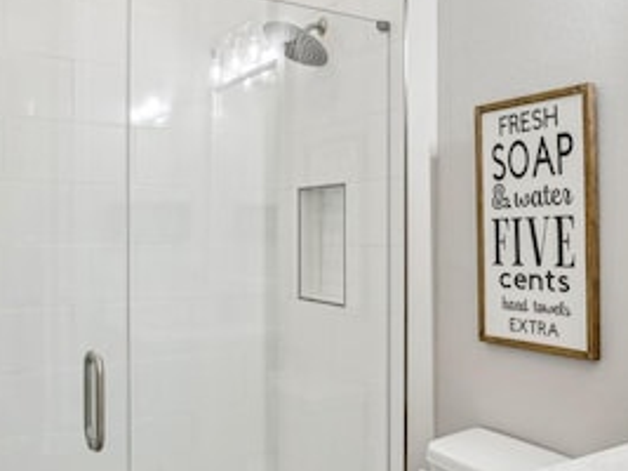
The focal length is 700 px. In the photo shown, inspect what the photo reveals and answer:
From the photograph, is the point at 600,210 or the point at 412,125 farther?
the point at 412,125

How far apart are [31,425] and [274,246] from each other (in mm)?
781

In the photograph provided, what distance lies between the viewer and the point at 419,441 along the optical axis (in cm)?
194

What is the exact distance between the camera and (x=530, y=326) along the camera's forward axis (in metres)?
1.58

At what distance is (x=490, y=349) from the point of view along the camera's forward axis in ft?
5.66

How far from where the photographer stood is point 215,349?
1.94 m

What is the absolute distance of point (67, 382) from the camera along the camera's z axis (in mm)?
1912

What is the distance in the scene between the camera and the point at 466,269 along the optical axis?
5.93 feet

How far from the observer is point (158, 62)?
1.85m

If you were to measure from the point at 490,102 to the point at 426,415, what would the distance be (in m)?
0.88

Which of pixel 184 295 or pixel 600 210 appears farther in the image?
pixel 184 295

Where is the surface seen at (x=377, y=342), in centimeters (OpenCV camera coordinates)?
(19, 30, 198)

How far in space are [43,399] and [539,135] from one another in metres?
1.43

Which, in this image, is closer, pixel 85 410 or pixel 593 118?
pixel 593 118

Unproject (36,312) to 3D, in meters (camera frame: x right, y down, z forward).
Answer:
(-0.69, 0.20, 1.88)

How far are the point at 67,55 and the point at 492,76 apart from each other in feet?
3.47

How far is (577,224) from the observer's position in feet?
4.73

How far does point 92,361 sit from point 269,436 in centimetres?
52

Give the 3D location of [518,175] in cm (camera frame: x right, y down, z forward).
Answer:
(48, -14, 160)

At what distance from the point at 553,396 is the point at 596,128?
0.60m

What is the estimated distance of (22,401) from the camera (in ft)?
6.35
